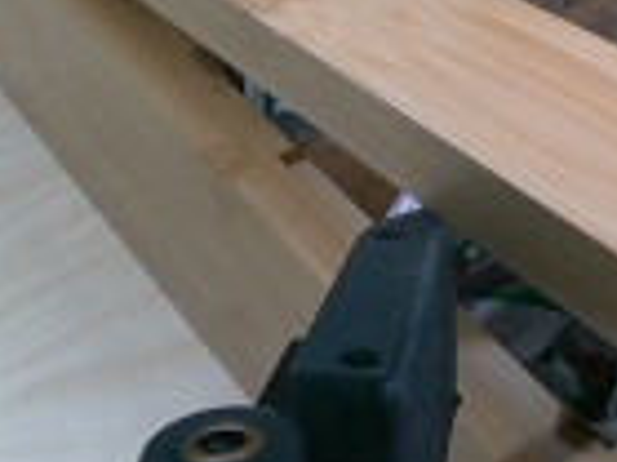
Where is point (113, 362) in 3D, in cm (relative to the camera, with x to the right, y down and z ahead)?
(-4.0, 2.8, 22.4)

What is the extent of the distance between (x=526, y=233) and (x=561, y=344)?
42 mm

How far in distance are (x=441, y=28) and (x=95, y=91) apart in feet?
0.36

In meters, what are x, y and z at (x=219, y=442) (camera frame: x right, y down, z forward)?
(-0.006, 0.015, 0.074)

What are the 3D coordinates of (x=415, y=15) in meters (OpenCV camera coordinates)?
(0.012, -0.023, 0.106)

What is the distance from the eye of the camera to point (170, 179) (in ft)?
0.60

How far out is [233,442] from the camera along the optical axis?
74 mm

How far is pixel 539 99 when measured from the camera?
0.09 metres

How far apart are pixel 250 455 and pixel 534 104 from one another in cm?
4.2

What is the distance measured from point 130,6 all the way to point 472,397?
0.338ft

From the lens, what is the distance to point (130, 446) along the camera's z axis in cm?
20.9

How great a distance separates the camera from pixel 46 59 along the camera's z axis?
0.733 feet

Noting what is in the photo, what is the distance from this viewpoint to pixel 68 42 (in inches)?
7.87

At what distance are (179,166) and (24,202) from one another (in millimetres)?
99

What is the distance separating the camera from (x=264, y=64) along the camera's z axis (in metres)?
0.12

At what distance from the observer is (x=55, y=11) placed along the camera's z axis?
20.1cm

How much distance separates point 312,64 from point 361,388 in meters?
0.04

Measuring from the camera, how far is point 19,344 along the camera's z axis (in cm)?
23.0
